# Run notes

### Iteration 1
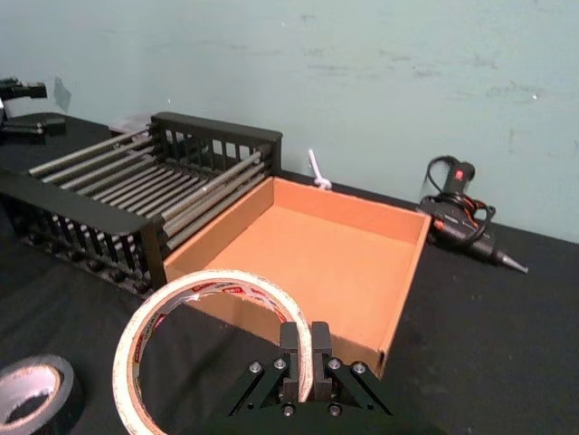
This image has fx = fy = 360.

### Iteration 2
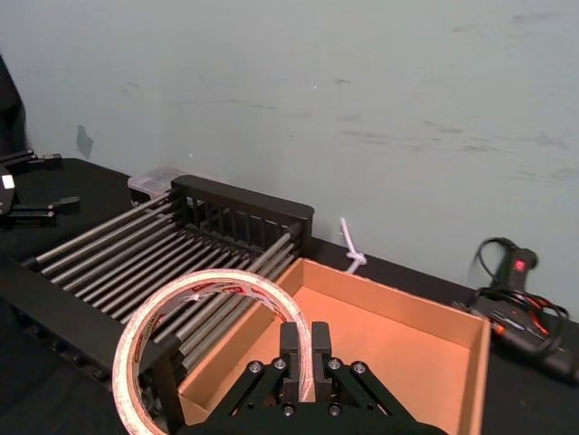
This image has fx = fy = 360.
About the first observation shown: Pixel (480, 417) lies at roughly 23.9 centimeters from the camera.
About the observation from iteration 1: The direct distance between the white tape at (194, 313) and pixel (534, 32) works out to 42.6 centimeters.
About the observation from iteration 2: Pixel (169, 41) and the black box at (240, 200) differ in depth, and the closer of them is the black box at (240, 200).
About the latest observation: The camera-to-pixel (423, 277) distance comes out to 44.0 centimeters.
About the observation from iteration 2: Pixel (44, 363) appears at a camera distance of 33.4 centimeters.
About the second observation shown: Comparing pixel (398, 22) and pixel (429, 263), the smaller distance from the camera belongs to pixel (398, 22).
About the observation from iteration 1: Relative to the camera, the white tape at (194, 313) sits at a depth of 31.7 centimeters.
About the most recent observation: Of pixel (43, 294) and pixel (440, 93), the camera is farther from pixel (440, 93).
